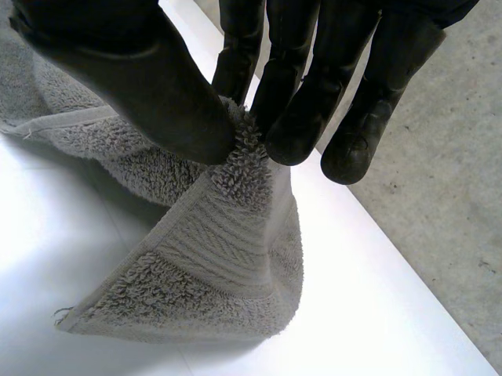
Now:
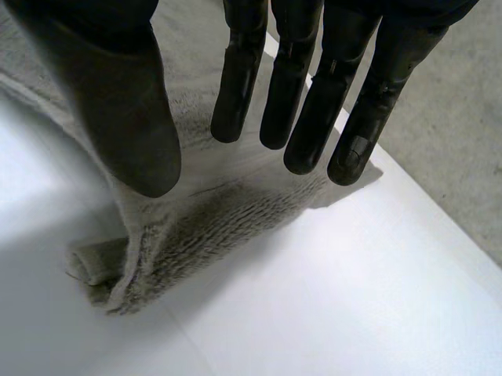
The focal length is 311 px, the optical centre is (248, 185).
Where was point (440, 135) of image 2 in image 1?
[432, 224]
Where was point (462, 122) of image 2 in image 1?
[451, 216]
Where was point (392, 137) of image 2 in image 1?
[389, 220]
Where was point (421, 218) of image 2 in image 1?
[407, 301]
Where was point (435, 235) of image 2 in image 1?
[419, 319]
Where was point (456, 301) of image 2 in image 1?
out of view
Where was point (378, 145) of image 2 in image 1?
[376, 225]
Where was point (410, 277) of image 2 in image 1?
[386, 358]
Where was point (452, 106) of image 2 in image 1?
[443, 201]
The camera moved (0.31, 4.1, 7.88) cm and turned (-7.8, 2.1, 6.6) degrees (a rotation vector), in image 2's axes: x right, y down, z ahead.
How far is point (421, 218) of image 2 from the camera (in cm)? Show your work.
Same point in image 1: (407, 301)
Lens distortion: small
Without the rotation = (407, 301) rotated by (7.8, -2.1, -6.6) degrees = (397, 236)
Disparity in x = 397 − 421 = -24 px
Pixels from centre = 397 − 248 = 149 px
Depth = (focal length × move right − pixels from centre × move ahead) ÷ disparity = (311 × 0.31 − 149 × 7.88) ÷ (-24) = (96.41 − 1174.12) ÷ (-24) = -1077.71 ÷ (-24) = 44.9 cm
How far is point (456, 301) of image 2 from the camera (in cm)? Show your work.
Same point in image 1: out of view, so can't triangulate
Depth ≈ 34.2 cm
